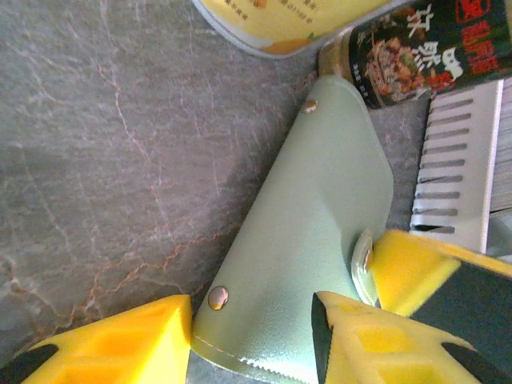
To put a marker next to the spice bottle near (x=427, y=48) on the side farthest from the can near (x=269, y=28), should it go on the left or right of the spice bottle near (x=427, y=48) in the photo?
Right.

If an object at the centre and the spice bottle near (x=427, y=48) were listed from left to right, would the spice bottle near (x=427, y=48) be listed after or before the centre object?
After.

